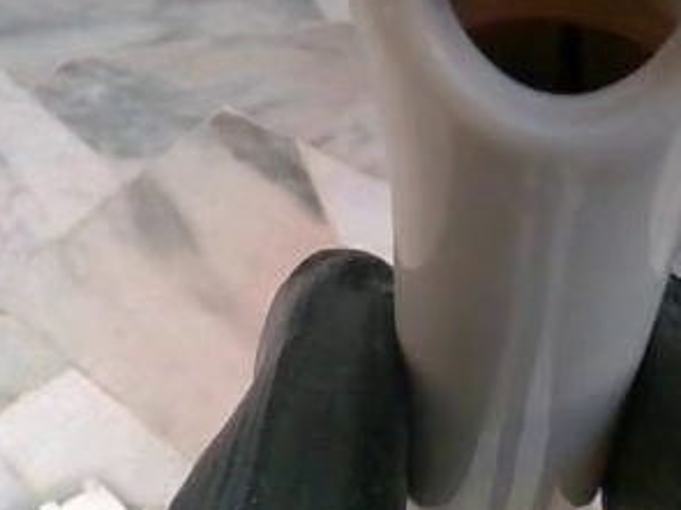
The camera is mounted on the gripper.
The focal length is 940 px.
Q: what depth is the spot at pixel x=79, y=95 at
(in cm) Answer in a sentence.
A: From the look of it, the spot at pixel x=79, y=95 is 121.5 cm from the camera.
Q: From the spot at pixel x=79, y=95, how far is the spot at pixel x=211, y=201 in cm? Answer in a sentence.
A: distance from the spot at pixel x=79, y=95 to the spot at pixel x=211, y=201 is roughly 24.7 cm
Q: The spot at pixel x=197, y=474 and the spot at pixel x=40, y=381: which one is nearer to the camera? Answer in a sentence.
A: Of the spot at pixel x=197, y=474 and the spot at pixel x=40, y=381, the lower depth value goes to the spot at pixel x=197, y=474.
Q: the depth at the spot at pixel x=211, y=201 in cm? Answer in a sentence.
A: The spot at pixel x=211, y=201 lies at roughly 111.3 cm from the camera.
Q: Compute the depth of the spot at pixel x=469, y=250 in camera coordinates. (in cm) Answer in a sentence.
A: The range from the camera to the spot at pixel x=469, y=250 is 6.5 cm.
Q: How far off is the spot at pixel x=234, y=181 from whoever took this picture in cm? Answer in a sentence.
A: The depth of the spot at pixel x=234, y=181 is 114.2 cm.
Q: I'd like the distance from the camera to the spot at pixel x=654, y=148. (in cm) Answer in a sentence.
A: Looking through the camera, the spot at pixel x=654, y=148 is about 5.9 cm away.
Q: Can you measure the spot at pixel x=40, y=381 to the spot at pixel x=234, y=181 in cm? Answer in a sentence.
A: The distance separating the spot at pixel x=40, y=381 and the spot at pixel x=234, y=181 is roughly 33.9 cm.
